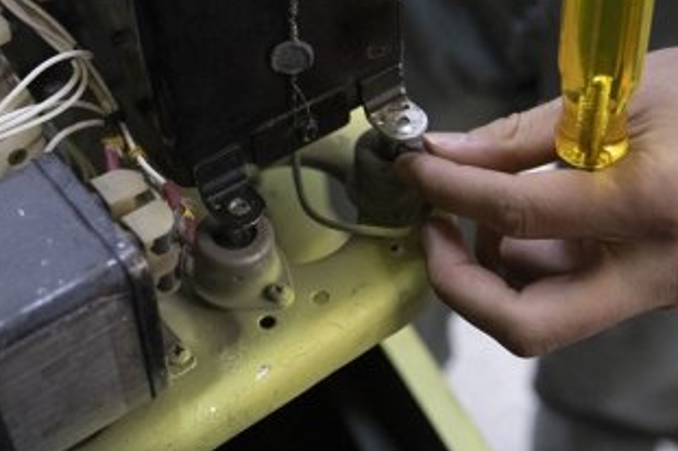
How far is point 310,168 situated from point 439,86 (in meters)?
0.45

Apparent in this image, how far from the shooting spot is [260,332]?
687mm

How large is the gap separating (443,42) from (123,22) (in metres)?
0.61

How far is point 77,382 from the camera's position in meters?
0.58

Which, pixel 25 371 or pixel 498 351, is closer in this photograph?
pixel 25 371

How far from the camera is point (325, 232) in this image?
2.43 ft

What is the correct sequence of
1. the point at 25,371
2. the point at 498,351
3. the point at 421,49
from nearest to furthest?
the point at 25,371
the point at 421,49
the point at 498,351

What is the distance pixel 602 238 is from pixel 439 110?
58 centimetres

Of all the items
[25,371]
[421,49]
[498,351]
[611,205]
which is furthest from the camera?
[498,351]

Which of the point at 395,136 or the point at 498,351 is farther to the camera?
the point at 498,351

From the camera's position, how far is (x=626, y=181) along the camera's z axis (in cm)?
64

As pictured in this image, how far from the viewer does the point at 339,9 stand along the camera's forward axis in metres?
0.63

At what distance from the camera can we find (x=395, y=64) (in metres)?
0.69

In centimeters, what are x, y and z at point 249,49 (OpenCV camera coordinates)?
(-5, -10, 61)

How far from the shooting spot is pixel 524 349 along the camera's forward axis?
69cm

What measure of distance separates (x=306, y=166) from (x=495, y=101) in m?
0.44

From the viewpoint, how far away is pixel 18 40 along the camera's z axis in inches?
29.6

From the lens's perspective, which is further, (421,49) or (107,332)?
(421,49)

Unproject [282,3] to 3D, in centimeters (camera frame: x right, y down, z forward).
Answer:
(-3, -12, 61)

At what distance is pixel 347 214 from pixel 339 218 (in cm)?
2

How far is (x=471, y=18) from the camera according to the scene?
3.77ft

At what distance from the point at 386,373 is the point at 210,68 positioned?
425mm

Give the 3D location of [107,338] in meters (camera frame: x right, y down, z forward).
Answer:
(-0.12, 0.06, 0.57)
